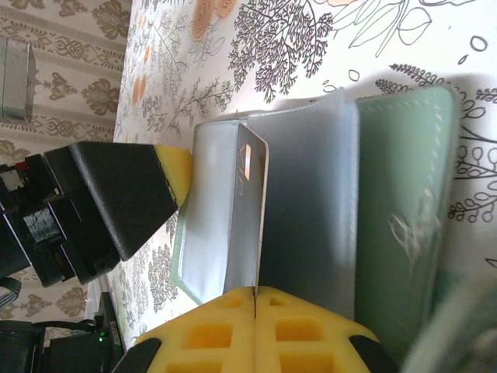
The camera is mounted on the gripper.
Quick question, how long is the card holder at (409, 130)?
Answer: roughly 6.5 centimetres
the card holder at (409, 130) how wide
Answer: roughly 2.2 centimetres
